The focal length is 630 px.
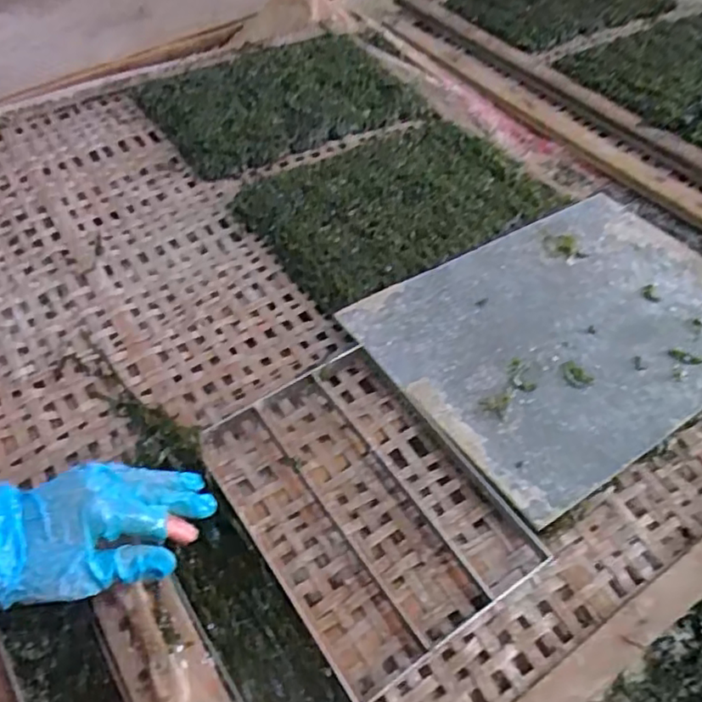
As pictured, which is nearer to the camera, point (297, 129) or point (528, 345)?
point (528, 345)

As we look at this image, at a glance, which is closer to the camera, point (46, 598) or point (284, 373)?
point (46, 598)

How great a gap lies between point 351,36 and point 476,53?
0.701ft

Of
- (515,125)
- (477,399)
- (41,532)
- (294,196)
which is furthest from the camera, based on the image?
(515,125)

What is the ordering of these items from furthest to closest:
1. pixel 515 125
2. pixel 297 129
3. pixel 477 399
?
pixel 515 125 > pixel 297 129 > pixel 477 399

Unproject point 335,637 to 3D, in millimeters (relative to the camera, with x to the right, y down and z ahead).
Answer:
(-11, 211, 470)

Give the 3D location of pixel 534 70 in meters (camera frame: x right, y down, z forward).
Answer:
(0.293, -0.448, 1.012)

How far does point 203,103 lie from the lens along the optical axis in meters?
0.889

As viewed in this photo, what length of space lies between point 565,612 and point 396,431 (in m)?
0.196

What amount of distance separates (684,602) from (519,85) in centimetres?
80.2

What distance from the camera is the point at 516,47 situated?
1048 millimetres

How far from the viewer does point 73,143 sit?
85.5cm

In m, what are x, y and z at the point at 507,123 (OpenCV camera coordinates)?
(0.238, -0.346, 0.964)

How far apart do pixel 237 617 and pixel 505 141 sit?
28.97 inches

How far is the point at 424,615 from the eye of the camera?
0.477 meters

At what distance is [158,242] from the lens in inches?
29.52

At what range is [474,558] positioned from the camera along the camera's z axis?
0.504 m

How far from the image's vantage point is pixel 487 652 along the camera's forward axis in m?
0.465

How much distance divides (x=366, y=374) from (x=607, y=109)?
2.026 ft

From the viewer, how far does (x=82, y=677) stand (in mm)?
434

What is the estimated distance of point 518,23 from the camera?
107.3 cm

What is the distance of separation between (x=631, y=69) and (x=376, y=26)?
444mm

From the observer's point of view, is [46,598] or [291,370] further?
[291,370]
